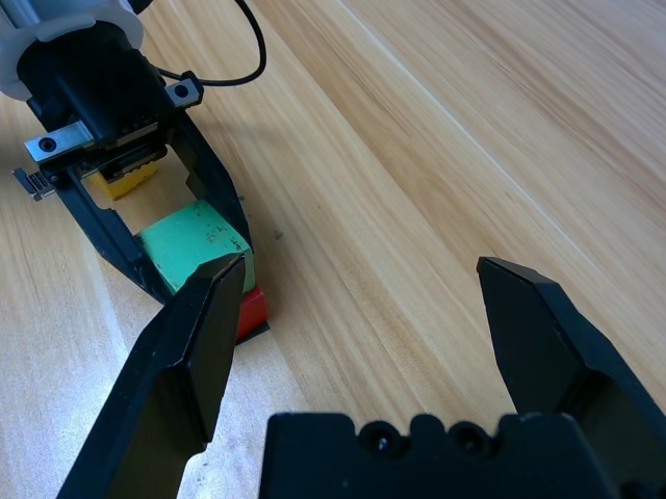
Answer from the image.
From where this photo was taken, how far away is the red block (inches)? ~9.4 inches.
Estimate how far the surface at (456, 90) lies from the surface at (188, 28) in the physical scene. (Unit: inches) ~10.5 inches.
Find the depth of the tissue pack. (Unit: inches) Not found.
